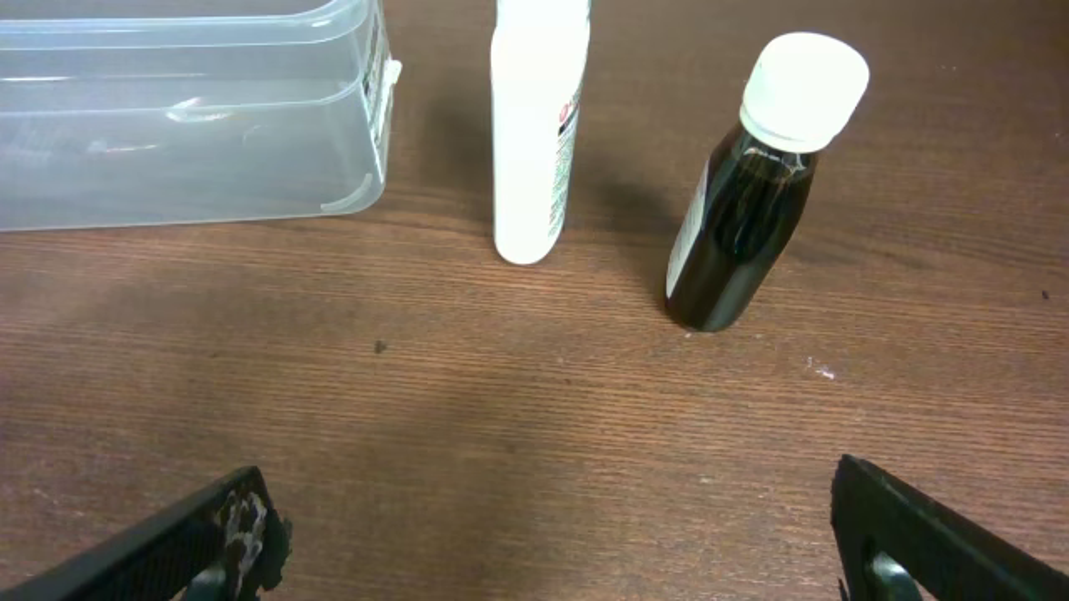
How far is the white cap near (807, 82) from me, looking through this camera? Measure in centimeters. About 14.9 centimeters.
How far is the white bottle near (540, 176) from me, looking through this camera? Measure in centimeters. About 20.3 centimeters.
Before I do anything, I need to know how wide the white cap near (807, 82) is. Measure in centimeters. It measures about 3.0 centimeters.
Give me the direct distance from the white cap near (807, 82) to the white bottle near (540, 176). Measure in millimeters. About 92 millimeters, straight-line.
